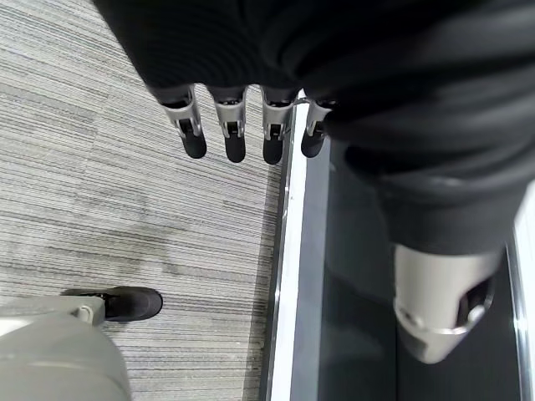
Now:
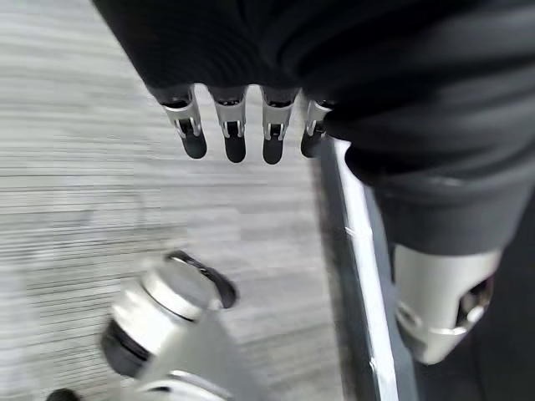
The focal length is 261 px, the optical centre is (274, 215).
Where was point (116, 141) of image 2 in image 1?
[30, 170]
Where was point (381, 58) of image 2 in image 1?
on the gripper
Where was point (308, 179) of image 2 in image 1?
[249, 245]
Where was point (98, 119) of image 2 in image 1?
[17, 142]
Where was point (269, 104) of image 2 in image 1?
on the gripper
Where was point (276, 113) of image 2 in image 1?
on the gripper
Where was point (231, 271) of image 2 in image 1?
[125, 341]
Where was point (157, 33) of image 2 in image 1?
on the gripper
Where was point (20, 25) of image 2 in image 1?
out of view
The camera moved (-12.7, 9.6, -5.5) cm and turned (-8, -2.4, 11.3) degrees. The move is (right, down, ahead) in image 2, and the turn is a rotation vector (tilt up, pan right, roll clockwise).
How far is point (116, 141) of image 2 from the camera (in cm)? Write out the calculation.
In image 1: (30, 170)
Lens distortion: small
Without the rotation = (30, 170) rotated by (8, 2.4, -11.3) degrees = (37, 182)
Disparity in x = 37 - 116 = -79 px
Pixels from centre = 37 - 274 = -237 px
Depth = (focal length * move right - pixels from centre * move ahead) / disparity = (261 * (-12.7) - (-237) * (-5.5)) / (-79) = (-3314.7 - 1303.5) / (-79) = -4618.2 / (-79) = 58.5 cm
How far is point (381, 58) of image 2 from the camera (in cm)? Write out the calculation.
In image 1: it moves with the camera, so can't triangulate
Estimated depth ≈ 4.5 cm
